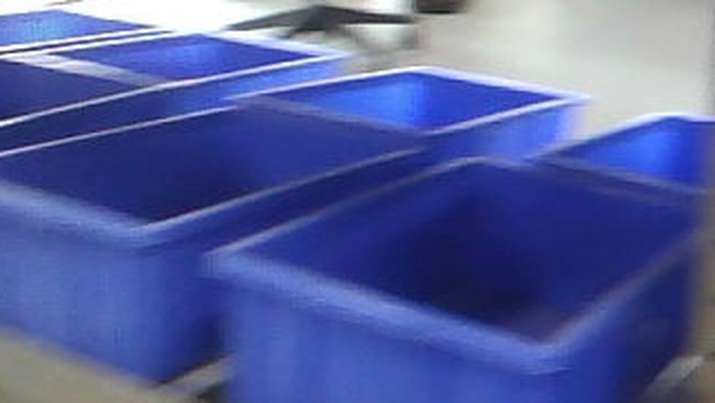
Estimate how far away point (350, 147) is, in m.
1.530
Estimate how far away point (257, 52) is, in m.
2.281
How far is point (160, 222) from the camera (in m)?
1.094
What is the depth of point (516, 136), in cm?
155.6
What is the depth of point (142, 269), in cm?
113.5
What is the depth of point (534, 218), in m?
1.388
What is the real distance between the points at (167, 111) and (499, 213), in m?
0.567
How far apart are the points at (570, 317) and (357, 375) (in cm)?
39.5
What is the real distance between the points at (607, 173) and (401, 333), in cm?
46.6
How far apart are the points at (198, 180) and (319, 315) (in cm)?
55.3
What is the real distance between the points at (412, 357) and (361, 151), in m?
0.612
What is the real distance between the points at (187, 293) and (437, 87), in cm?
91.1
